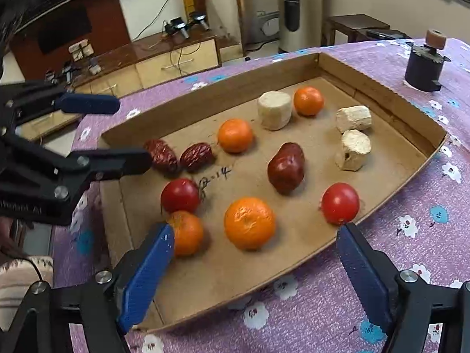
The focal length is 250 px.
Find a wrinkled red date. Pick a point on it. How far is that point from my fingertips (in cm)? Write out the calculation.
Where the fingertips would meet: pixel (256, 227), depth: about 12.9 cm
Wrinkled red date: pixel (198, 155), depth: about 22.5 cm
Ahead = object depth - fingertip depth = 22.5 - 12.9 = 9.6 cm
Right of the fingertips: about -5.1 cm
Down from the fingertips: about -3.9 cm
Straight-line distance = sqrt(ahead^2 + right^2 + down^2) = sqrt(9.6^2 + (-5.1)^2 + (-3.9)^2) = 11.5 cm
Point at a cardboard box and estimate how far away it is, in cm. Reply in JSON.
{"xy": [198, 283], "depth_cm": 16.3}
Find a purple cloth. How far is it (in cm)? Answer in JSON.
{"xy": [330, 346], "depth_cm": 12.6}
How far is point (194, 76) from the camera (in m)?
0.35
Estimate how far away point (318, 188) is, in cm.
21.1
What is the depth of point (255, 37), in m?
2.10
